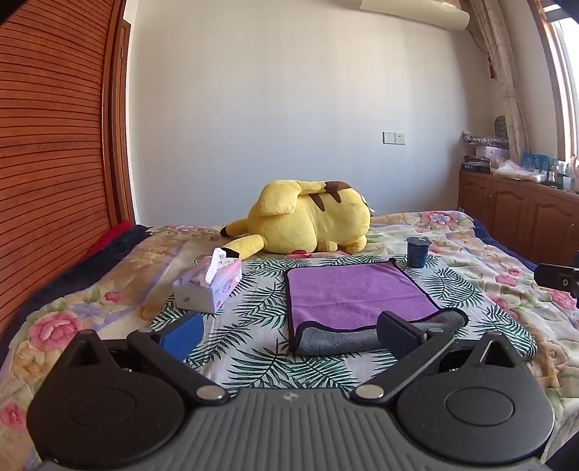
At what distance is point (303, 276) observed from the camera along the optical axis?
1.914ft

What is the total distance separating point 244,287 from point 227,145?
1341mm

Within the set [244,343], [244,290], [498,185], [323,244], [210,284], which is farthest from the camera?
[498,185]

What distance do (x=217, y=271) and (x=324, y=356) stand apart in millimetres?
262

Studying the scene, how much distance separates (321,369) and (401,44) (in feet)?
6.758

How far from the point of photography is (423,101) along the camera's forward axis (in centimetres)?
151.4

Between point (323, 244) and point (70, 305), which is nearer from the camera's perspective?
point (70, 305)

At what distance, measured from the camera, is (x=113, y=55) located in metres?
0.605

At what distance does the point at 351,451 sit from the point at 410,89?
6.641 feet

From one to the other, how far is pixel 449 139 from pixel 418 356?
206.3cm

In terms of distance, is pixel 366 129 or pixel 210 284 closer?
pixel 210 284

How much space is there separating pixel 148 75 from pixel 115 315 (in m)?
1.790

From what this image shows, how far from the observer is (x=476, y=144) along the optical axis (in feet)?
4.783

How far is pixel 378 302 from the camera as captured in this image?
46.8cm

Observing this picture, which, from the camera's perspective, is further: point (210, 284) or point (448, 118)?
point (448, 118)

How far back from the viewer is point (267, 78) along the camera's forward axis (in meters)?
1.467

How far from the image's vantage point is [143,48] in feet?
4.292

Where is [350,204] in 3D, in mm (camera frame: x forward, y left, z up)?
(774, -170, 139)

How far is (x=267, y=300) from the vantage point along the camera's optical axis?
495 mm

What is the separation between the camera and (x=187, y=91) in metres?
1.467

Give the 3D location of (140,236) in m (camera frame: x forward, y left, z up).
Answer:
(0.823, 0.523, 0.050)

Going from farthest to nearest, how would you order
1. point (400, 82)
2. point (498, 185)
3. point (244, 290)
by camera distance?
point (400, 82) > point (498, 185) > point (244, 290)

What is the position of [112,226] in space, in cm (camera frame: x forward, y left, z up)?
(78.7, 62.8, 8.5)
